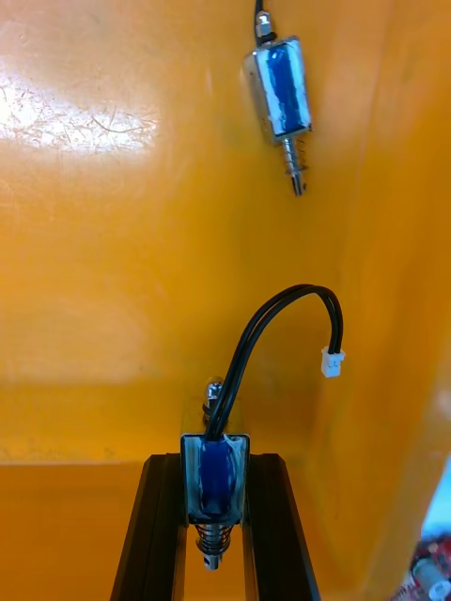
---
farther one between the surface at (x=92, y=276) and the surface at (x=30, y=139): surface at (x=92, y=276)
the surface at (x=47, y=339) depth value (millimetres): 168
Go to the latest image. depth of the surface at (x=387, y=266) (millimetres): 135
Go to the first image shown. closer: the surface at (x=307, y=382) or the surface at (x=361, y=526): surface at (x=361, y=526)
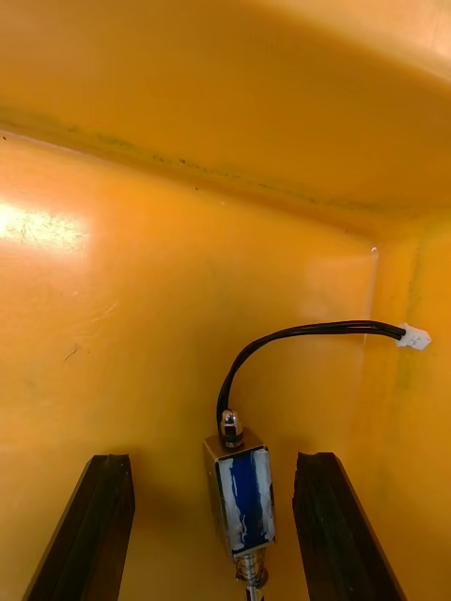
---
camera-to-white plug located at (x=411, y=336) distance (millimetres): 102
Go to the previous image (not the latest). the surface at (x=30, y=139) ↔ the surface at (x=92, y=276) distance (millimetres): 57
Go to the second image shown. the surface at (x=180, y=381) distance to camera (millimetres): 112
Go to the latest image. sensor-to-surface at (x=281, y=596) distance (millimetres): 118
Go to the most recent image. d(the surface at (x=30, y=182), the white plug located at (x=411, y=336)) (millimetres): 115
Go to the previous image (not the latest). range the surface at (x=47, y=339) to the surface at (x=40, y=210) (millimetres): 59
